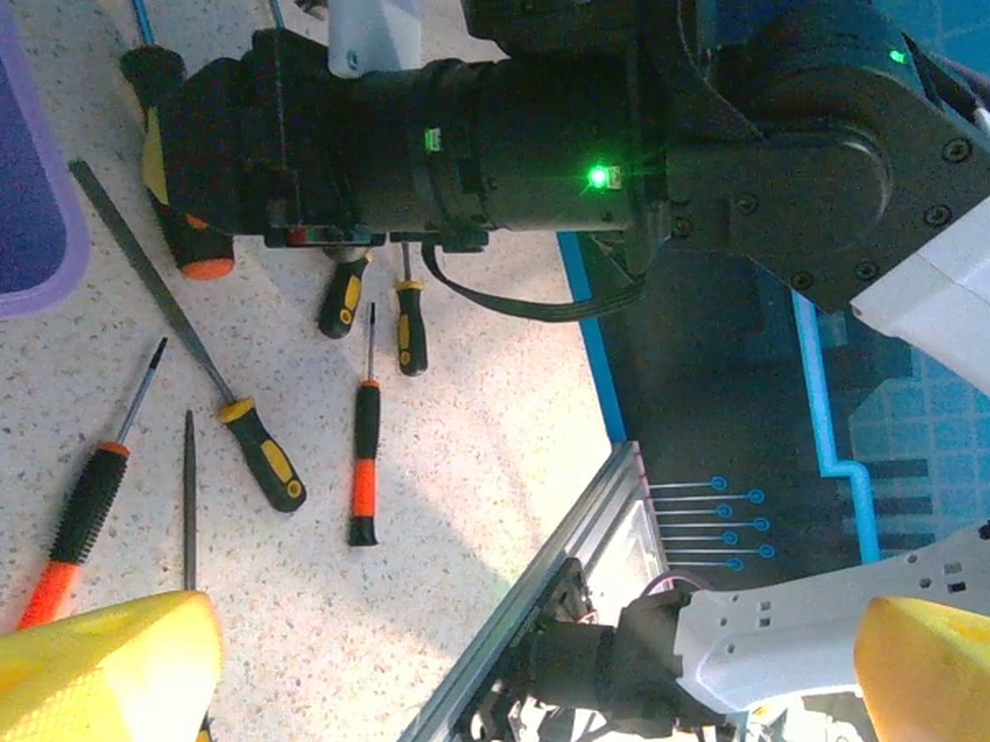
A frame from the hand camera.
Operator: If the purple tub located at (45,245) were pushed a little toward the left edge of the frame, would it get farther from the centre?
Robot: yes
Operator: If one sentence says the purple tub located at (45,245) is not left of centre and another says the purple tub located at (45,245) is not right of centre, which sentence is wrong, the first or the second?
Robot: the first
